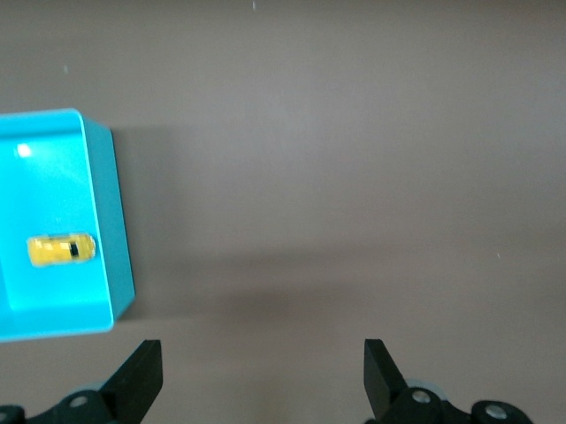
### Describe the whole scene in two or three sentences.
A bright blue bin with a small yellow toy car inside sits at the left edge of a plain grey-brown surface. Two black gripper fingers reach in from the bottom of the view. The rest of the surface is mostly bare, with some soft shadows.

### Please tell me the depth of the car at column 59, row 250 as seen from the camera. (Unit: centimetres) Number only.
56.1

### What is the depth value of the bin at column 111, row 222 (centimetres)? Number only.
53.4

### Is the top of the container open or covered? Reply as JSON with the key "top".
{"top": "open"}

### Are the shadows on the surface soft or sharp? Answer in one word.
Soft

